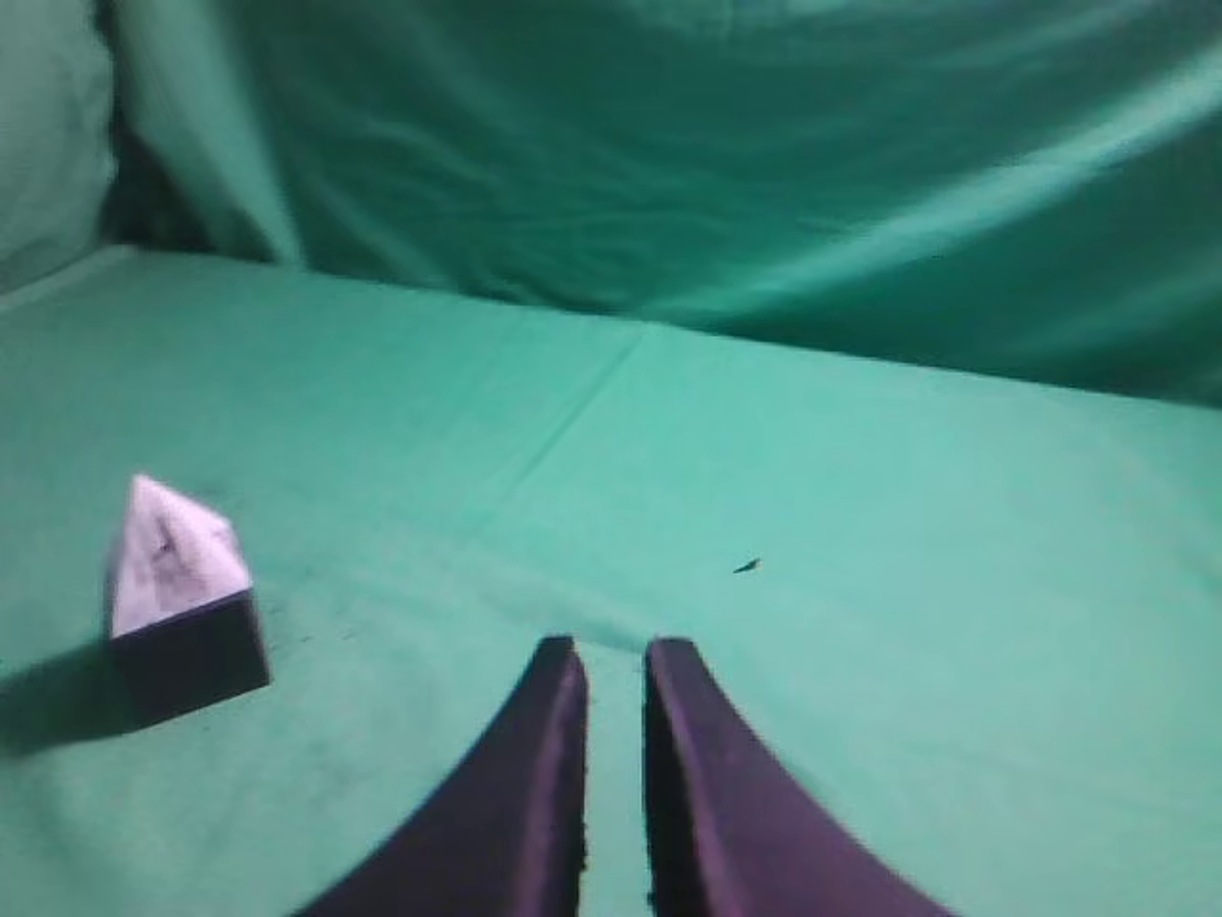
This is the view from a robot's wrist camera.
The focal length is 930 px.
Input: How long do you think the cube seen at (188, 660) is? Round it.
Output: 0.11 metres
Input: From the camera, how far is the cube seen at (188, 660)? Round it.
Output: 0.44 metres
